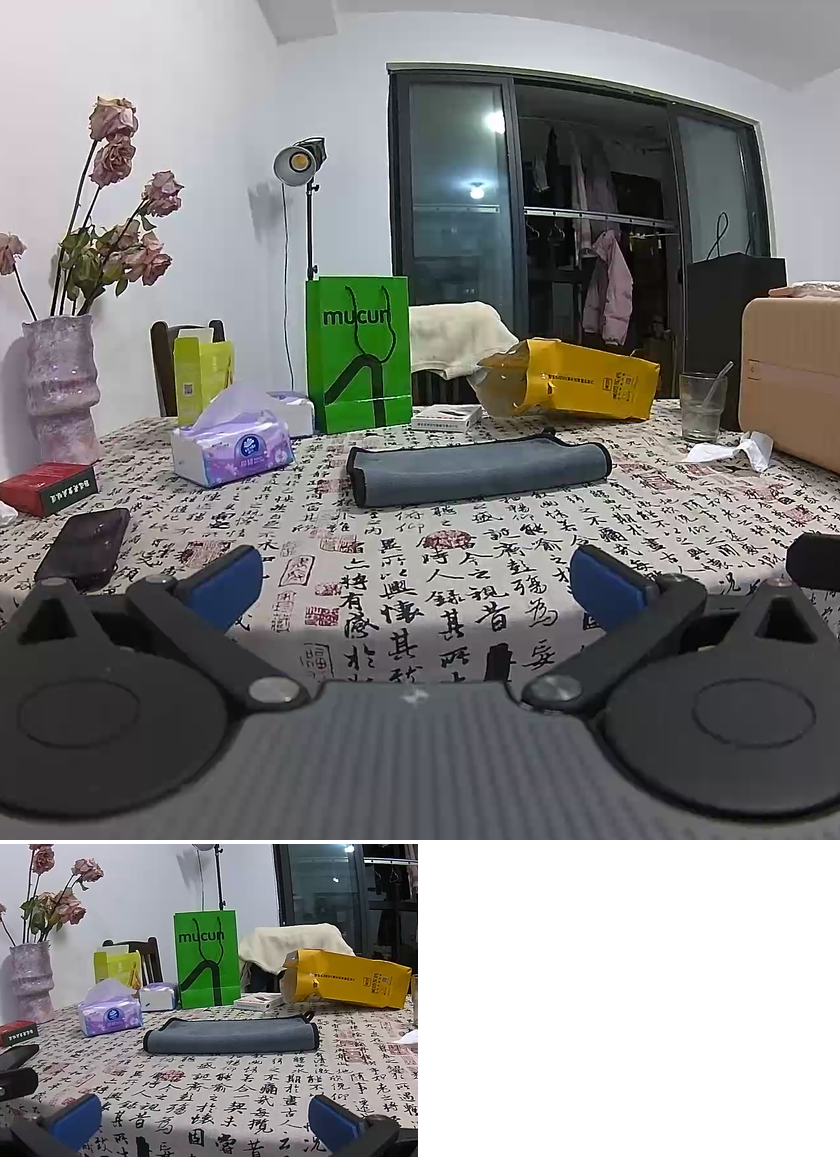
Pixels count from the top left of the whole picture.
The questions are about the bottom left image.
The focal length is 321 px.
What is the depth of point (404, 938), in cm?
311.6
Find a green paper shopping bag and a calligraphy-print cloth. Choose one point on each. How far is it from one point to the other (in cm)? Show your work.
Green paper shopping bag: pixel (206, 959), depth ≈ 88.6 cm
Calligraphy-print cloth: pixel (248, 1099), depth ≈ 37.2 cm
Offset in the image plane ≈ 27.0 cm
Depth offset = 88.6 - 37.2 = 51.4 cm
Distance = √(offset in the image plane² + depth offset²) = √(27.0² + 51.4²) = 58.1 cm
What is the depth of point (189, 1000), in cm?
90.5
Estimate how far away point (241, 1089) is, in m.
0.399
